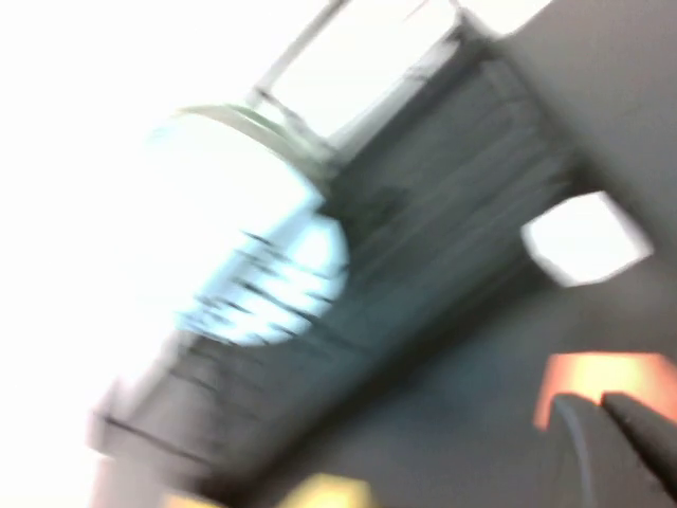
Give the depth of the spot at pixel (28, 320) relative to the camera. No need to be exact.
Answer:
The spot at pixel (28, 320) sits about 0.78 m away.
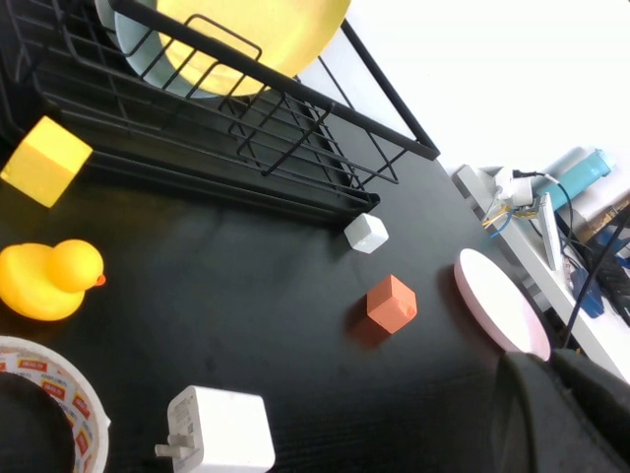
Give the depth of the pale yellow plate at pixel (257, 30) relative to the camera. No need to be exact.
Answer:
The pale yellow plate at pixel (257, 30) sits about 0.55 m away.
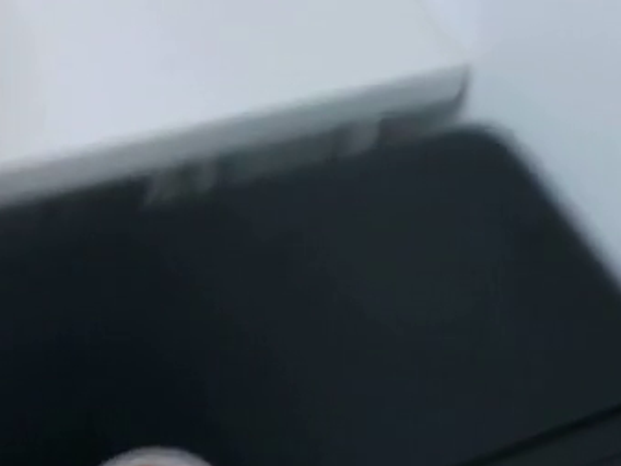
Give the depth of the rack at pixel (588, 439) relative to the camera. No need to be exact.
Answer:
The rack at pixel (588, 439) sits about 0.67 m away.
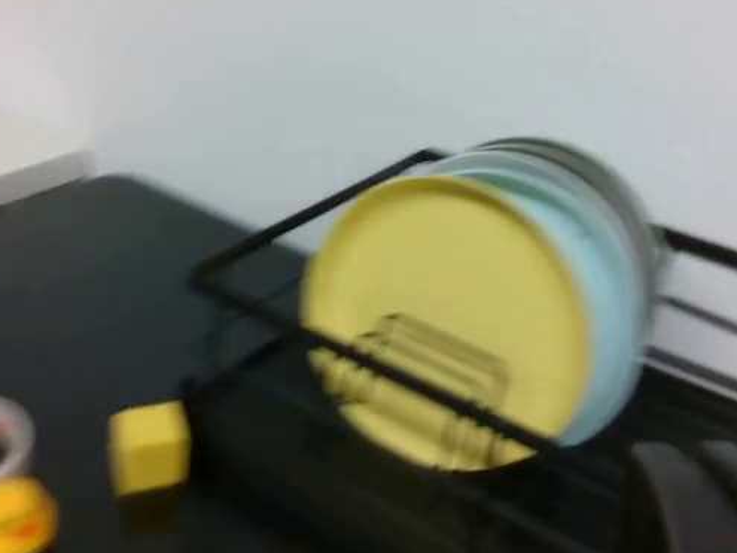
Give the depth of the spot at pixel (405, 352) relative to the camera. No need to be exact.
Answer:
The spot at pixel (405, 352) sits about 0.58 m away.
